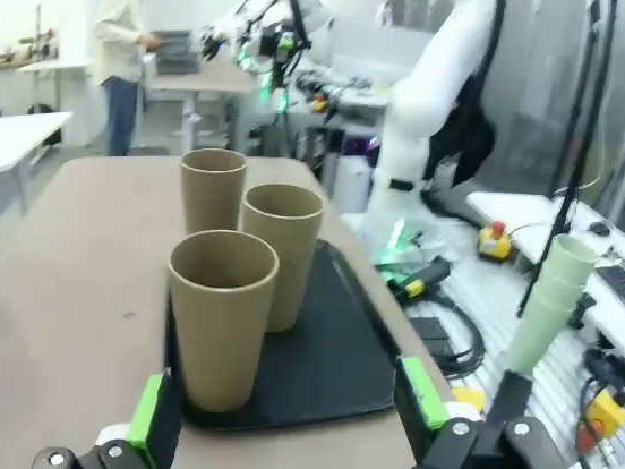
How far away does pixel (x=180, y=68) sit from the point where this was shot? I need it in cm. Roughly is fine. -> 215 cm
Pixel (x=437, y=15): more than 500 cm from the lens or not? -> no
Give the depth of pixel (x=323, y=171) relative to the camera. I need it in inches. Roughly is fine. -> 100 in
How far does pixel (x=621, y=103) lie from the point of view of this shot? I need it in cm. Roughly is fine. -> 212 cm
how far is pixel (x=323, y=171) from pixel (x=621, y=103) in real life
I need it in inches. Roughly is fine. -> 84 in
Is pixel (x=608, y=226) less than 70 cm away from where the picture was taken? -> no
